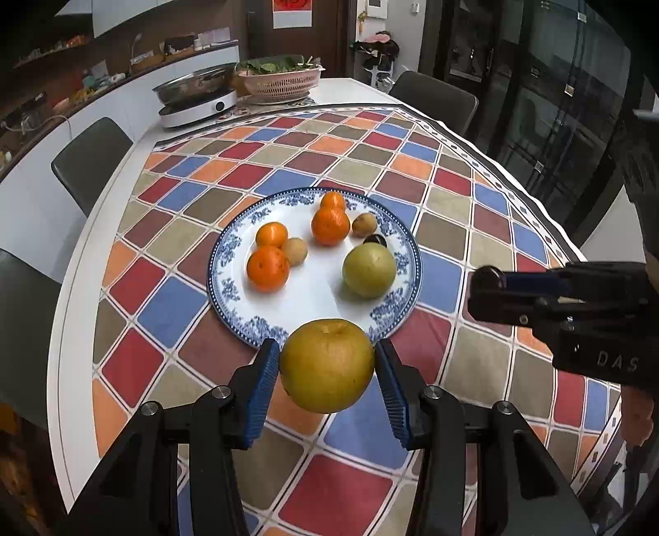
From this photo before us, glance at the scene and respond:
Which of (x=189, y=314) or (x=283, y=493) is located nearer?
(x=283, y=493)

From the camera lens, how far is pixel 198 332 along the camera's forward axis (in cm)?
21.3

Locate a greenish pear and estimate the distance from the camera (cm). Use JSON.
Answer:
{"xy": [370, 270], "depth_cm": 20.6}

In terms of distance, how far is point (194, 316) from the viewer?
8.75 inches

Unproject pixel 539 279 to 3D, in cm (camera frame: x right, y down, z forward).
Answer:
(12.8, -0.1, 11.2)

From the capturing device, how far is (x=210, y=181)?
0.355 metres

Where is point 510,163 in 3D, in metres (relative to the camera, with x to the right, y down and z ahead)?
(1.065, -0.677, 1.067)

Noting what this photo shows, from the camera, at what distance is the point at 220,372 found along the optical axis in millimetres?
193

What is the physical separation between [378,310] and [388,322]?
0.015 metres

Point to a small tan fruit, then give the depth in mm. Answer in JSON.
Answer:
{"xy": [295, 250], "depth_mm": 240}

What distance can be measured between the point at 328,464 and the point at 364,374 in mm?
110

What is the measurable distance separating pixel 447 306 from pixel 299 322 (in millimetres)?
145

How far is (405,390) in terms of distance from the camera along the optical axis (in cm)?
8.0

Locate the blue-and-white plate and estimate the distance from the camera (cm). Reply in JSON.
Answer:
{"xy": [231, 289], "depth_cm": 22.9}

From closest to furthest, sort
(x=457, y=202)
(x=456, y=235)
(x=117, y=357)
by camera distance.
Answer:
(x=117, y=357) < (x=456, y=235) < (x=457, y=202)

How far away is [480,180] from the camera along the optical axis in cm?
38.1

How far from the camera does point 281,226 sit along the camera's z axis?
25.5 cm

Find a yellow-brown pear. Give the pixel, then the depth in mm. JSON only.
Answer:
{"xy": [328, 365], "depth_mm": 100}

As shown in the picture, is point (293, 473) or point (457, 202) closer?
point (293, 473)

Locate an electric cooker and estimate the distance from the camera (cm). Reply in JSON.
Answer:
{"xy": [198, 103], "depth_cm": 49.0}

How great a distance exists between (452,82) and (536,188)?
1.092m

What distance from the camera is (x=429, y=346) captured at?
8.23 inches
